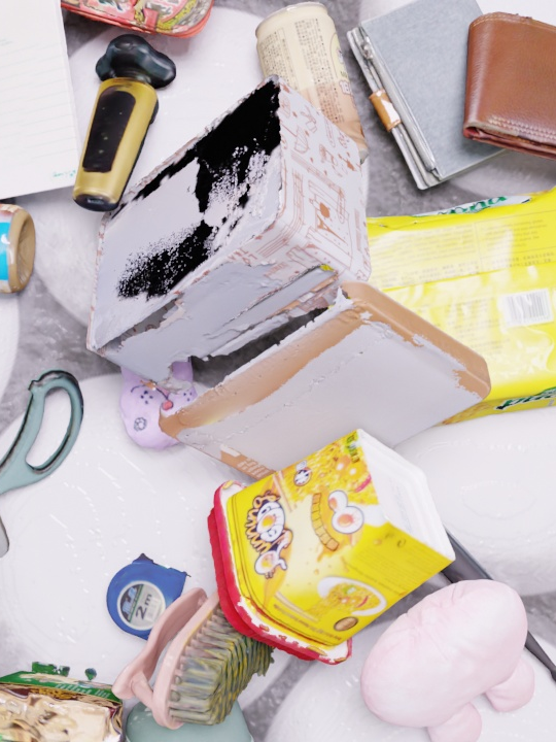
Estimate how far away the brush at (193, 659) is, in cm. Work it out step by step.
Opposite edges: (216, 595), (127, 698)
True span parallel to the image plane ~ 9.0 cm
Apparent span = sqrt((216 - 127)**2 + (698 - 595)**2) = 136 px
Focal length ~ 940 px
Distance = focal length * true span / apparent span = 940 * 9.0 / 136 = 62.2 cm
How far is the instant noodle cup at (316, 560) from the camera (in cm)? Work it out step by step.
Opposite edges: (219, 601), (437, 510)
True span parallel to the image plane ~ 15.3 cm
Apparent span = sqrt((437 - 219)**2 + (601 - 510)**2) = 236 px
Distance = focal length * true span / apparent span = 940 * 15.3 / 236 = 60.9 cm
